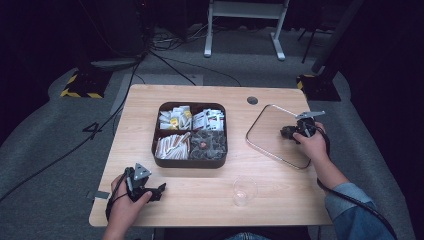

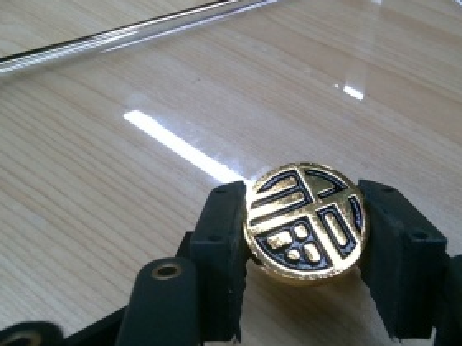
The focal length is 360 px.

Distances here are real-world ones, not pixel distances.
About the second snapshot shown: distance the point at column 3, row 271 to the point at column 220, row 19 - 5.5 inches
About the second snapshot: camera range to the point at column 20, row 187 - 5.7 inches
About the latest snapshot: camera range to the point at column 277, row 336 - 4.1 inches
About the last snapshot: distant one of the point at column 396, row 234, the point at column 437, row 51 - The point at column 437, row 51
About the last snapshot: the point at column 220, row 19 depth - 7.0 inches
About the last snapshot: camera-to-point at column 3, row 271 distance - 5.1 inches
